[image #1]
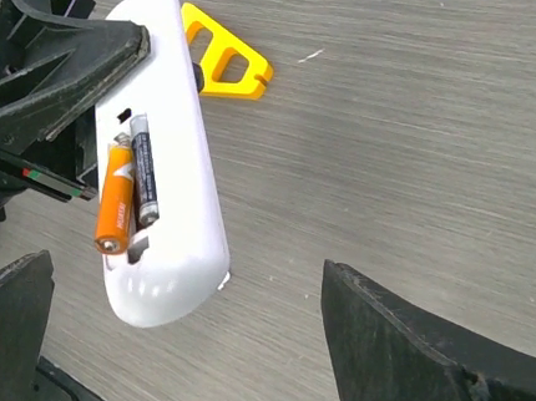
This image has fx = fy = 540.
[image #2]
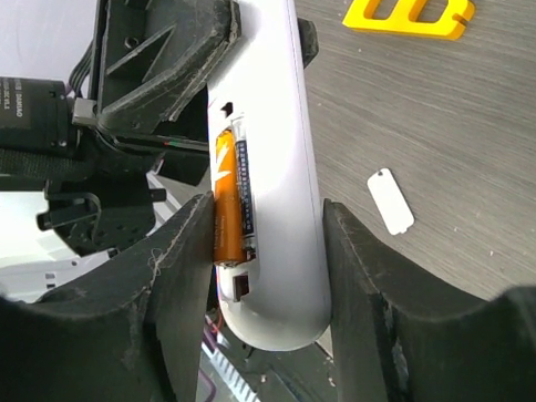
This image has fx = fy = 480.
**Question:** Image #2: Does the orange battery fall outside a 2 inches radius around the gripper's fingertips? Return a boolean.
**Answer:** False

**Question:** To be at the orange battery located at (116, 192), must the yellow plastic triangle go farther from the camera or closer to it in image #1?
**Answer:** Closer.

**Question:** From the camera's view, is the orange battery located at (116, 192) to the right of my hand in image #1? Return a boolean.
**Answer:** False

